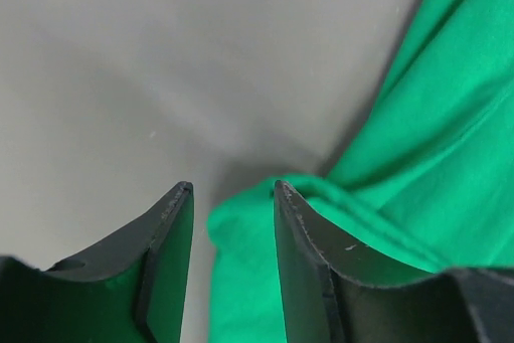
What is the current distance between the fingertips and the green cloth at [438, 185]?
10.7 cm in a straight line.
